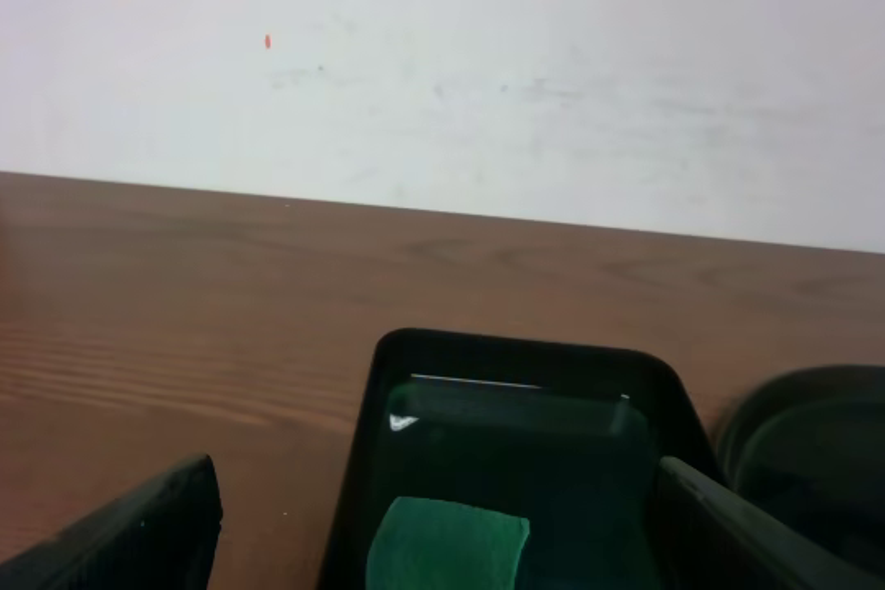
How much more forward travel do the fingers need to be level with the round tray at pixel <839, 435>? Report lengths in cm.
19.6cm
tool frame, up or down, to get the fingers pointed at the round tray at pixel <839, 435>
Down
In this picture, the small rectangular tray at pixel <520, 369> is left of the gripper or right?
Right
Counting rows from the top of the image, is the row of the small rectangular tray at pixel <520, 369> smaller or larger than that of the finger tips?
Smaller
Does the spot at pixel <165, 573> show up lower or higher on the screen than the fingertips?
Lower
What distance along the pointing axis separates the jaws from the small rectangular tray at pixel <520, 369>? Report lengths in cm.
22.6cm
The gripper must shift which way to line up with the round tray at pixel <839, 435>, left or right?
Right
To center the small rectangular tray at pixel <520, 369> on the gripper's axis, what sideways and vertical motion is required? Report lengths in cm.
5.8cm to the right, 12.8cm down
